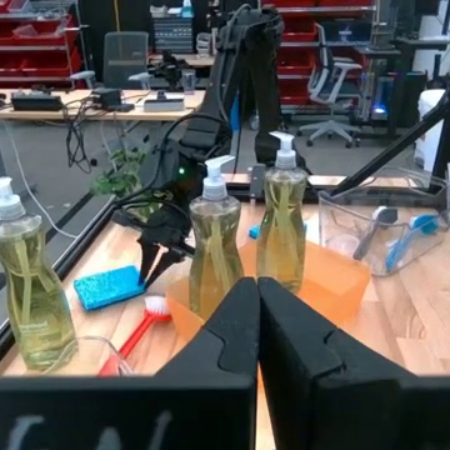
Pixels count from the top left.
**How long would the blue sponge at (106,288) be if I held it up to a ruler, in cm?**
Around 9.2 cm, longest side.

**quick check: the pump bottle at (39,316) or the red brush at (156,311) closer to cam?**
The pump bottle is nearer.

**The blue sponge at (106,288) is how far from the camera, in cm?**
I'd estimate 63.4 cm.

